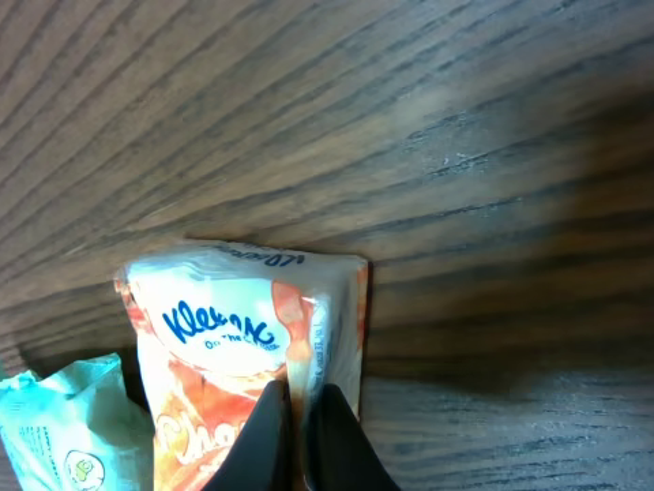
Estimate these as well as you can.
Input: Looking at this photo, what's the depth of the spot at pixel (x=560, y=212) in metres?
Output: 0.077 m
Input: Give an estimate of the distance between the spot at pixel (x=371, y=82) and the spot at pixel (x=413, y=82). Use metres.
Output: 0.008 m
Input: Camera distance of the spot at pixel (x=85, y=115) in metres?
Output: 0.118 m
Input: Is it the spot at pixel (x=429, y=452) or the spot at pixel (x=413, y=82) that's farther from the camera?
Output: The spot at pixel (x=429, y=452)
Input: How far off is the spot at pixel (x=585, y=328) from whoever took this picture in metres?
Output: 0.081 m
